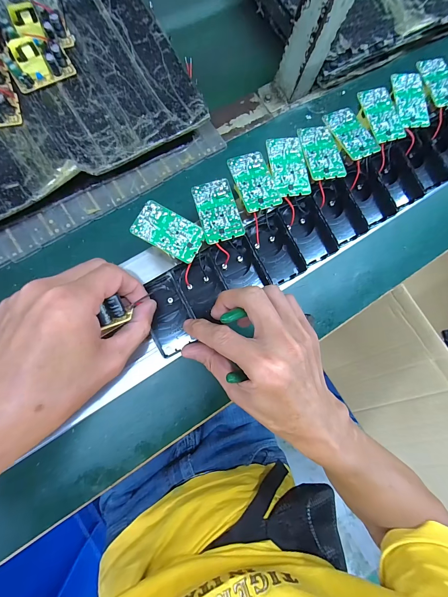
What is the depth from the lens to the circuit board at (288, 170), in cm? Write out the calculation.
Opposite edges: (282, 138), (294, 196)
Actual span parallel to the image plane ≈ 6.1 cm
Apparent span = √((294 − 282)² + (196 − 138)²) = 59 px
Focal length ≈ 260 px
Depth = focal length × actual span / apparent span = 260 × 6.1 / 59 = 26.9 cm
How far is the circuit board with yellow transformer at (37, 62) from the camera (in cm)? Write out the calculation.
Opposite edges: (20, 37), (51, 85)
Actual span parallel to the image plane ≈ 6.2 cm
Apparent span = √((51 − 20)² + (85 − 37)²) = 57 px
Depth = focal length × actual span / apparent span = 260 × 6.2 / 57 = 28.3 cm
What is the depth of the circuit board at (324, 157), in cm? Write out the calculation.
Opposite edges: (313, 127), (330, 179)
Actual span parallel to the image plane ≈ 5.7 cm
Apparent span = √((330 − 313)² + (179 − 127)²) = 55 px
Depth = focal length × actual span / apparent span = 260 × 5.7 / 55 = 26.9 cm
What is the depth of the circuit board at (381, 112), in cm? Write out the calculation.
Opposite edges: (370, 89), (393, 141)
Actual span parallel to the image plane ≈ 6.2 cm
Apparent span = √((393 − 370)² + (141 − 89)²) = 57 px
Depth = focal length × actual span / apparent span = 260 × 6.2 / 57 = 28.3 cm
